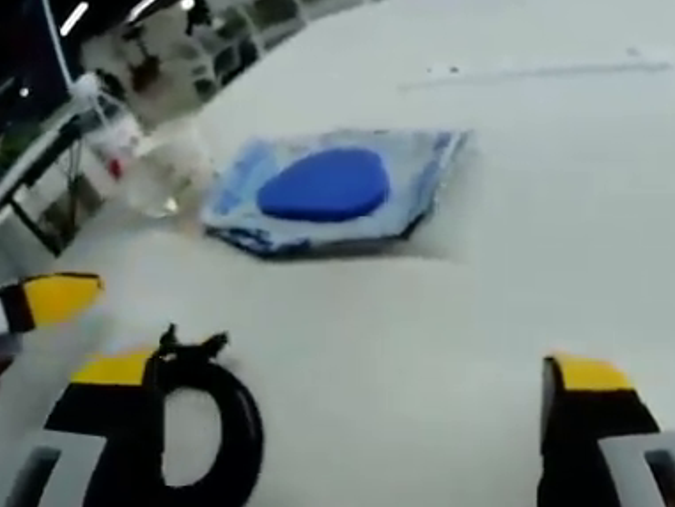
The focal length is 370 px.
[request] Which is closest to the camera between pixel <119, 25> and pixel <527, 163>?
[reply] Pixel <527, 163>.
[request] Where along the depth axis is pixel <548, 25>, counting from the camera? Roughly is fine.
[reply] 35 centimeters.
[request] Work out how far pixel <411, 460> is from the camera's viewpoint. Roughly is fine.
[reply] 14 centimeters.
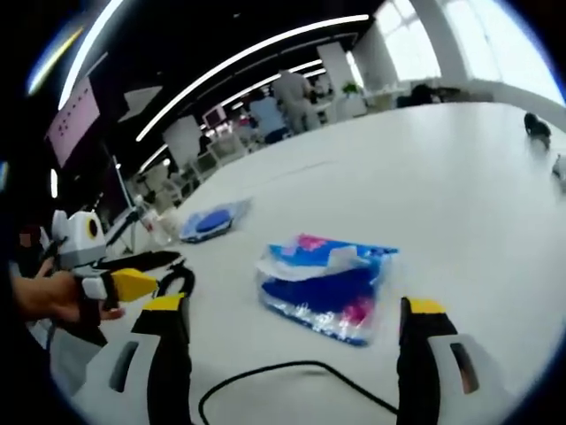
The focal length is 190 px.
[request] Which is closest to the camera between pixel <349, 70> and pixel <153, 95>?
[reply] Pixel <153, 95>.
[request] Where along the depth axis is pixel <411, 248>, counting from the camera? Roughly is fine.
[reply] 18 centimeters.
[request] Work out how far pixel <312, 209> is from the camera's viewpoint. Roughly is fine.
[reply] 33 centimeters.
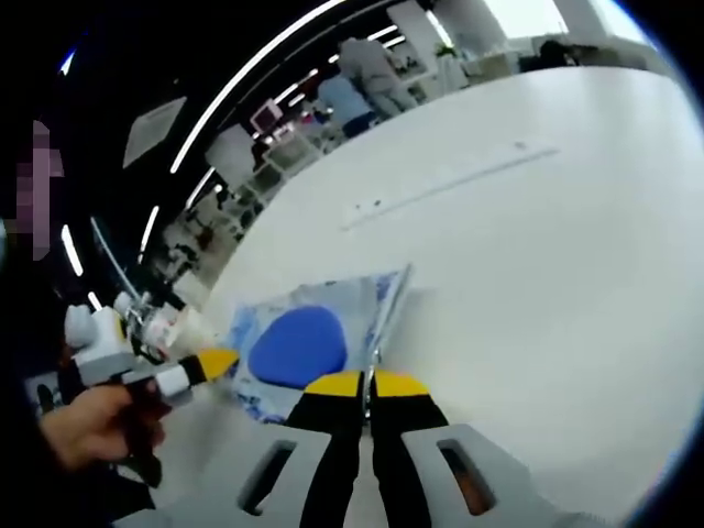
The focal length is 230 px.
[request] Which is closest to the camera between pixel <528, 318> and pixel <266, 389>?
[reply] Pixel <528, 318>.
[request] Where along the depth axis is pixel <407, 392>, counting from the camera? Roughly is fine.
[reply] 9 centimeters.
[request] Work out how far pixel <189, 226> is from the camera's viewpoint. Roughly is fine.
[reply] 421 centimeters.
